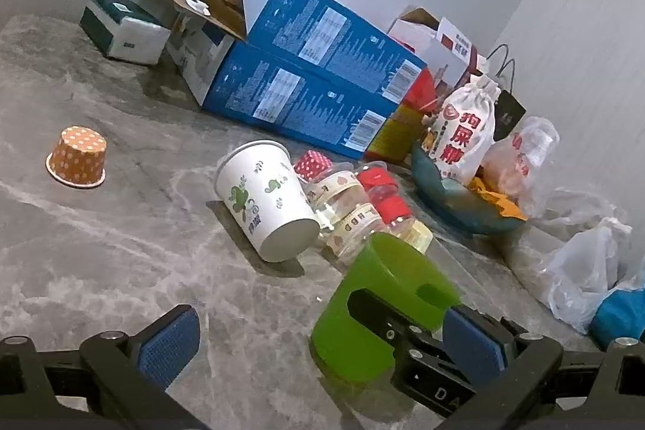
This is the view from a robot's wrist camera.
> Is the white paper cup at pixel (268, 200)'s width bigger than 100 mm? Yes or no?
no
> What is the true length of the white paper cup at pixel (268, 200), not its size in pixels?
around 97 mm
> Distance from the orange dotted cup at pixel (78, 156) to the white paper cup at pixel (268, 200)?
around 141 mm
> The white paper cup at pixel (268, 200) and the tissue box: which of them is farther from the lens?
the tissue box
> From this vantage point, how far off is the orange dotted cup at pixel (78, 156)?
around 268 mm
